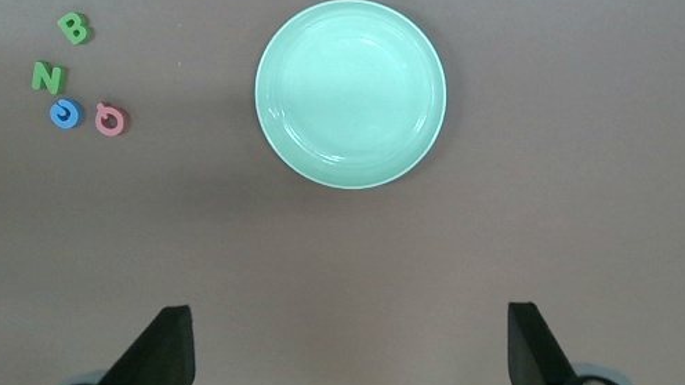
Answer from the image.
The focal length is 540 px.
### How much approach distance remains between the fingertips and the pale green plate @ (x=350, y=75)? Round it. Write numbers in words.
forty-two centimetres

### Before grasping the pale green plate, what lateral and vertical alignment move is needed? Round it. Write numbers in words.
two centimetres to the left; six centimetres up

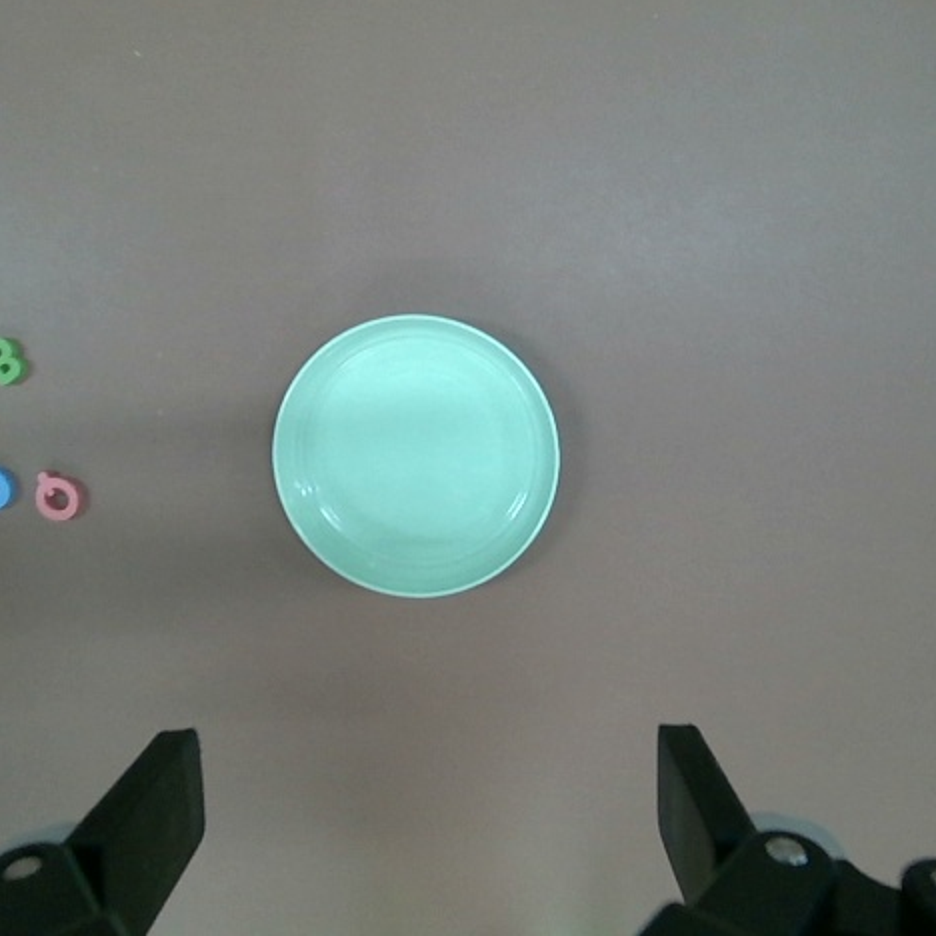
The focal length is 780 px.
### How much approach distance remains between the fingertips and the pale green plate @ (x=417, y=451)? Round it. Write numbers in words.
forty centimetres

### Before grasping the pale green plate @ (x=417, y=451), what lateral and vertical alignment move is needed? Round it. Write numbers in words.
three centimetres to the left; two centimetres up

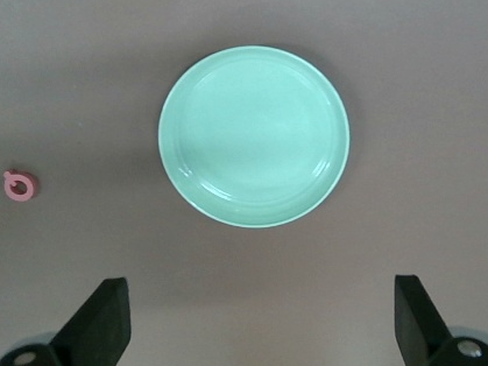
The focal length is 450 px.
### How much approach distance remains between the fingertips and the pale green plate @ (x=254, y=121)? Round it. Write numbers in words.
thirty-three centimetres

